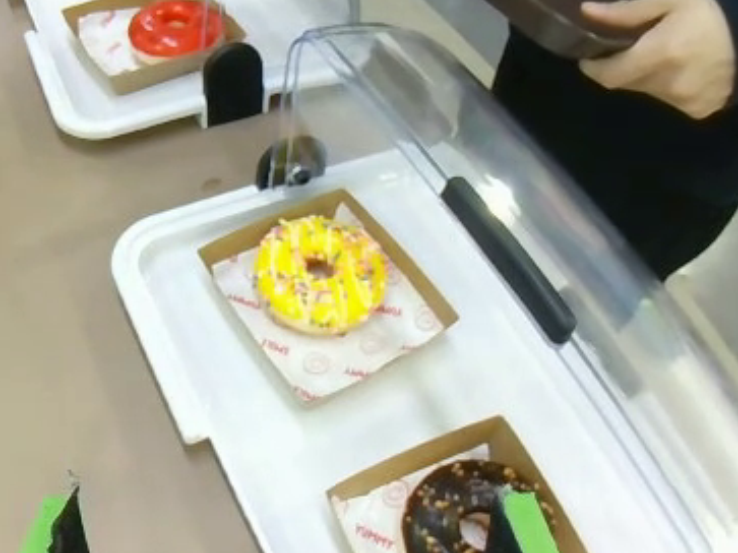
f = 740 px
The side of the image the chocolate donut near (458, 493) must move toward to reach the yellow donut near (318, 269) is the left.
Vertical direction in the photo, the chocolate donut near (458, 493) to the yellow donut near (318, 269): up.
